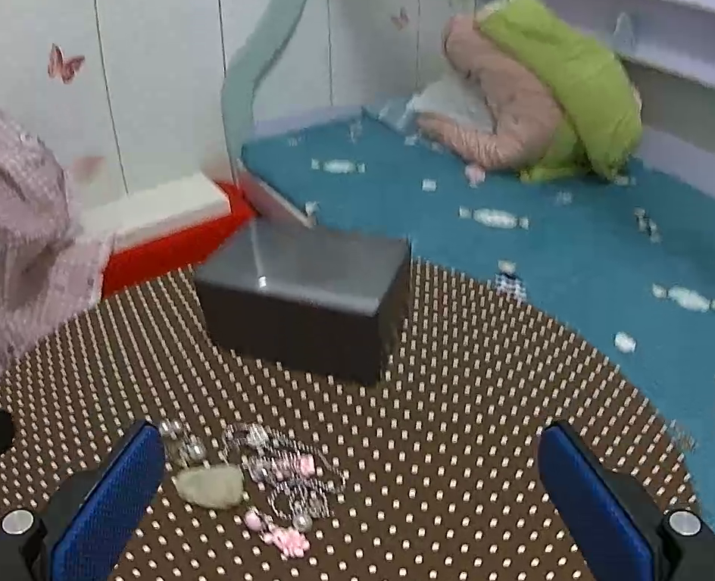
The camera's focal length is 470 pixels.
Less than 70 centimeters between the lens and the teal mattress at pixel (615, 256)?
no

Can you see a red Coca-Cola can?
no

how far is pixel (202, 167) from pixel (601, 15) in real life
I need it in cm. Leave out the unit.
152.6

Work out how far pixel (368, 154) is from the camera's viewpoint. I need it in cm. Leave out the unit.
144.0

